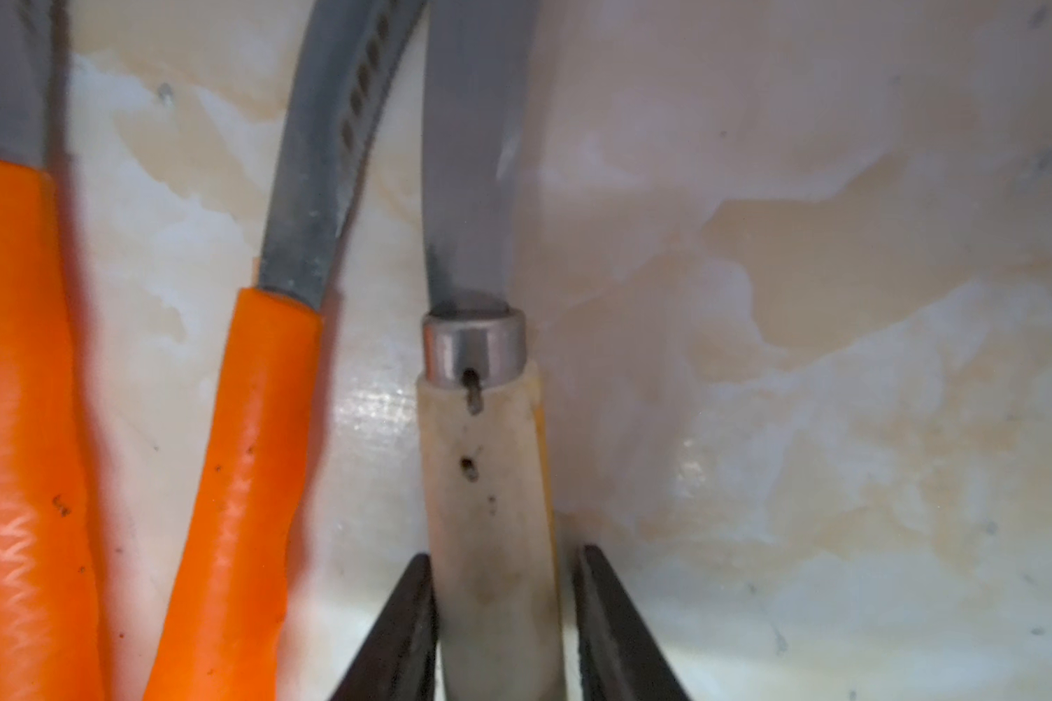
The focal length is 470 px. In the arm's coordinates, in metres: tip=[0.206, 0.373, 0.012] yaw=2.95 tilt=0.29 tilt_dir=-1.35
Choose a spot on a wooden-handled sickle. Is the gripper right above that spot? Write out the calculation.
Wooden-handled sickle: at (483, 490)
Going straight down, the gripper lands at: (511, 582)
Offset right in the picture ~ -0.002 m
Offset up in the picture ~ 0.027 m
Picture right, in the arm's axes = (cos(yaw), sin(yaw)) = (cos(2.95), sin(2.95)) = (-0.982, 0.190)
Picture up, in the arm's axes = (-sin(yaw), cos(yaw)) = (-0.190, -0.982)
Move = offset right * picture right + offset up * picture up = -0.002 * (-0.982, 0.190) + 0.027 * (-0.190, -0.982) = (-0.003, -0.027) m
Target = tip + move = (0.206, 0.373) + (-0.003, -0.027) = (0.203, 0.346) m
Distance to move = sqrt((-0.003)**2 + (-0.027)**2) = 0.027 m
Lined up (within 0.02 m)? 0.027 >= 0.02, so no
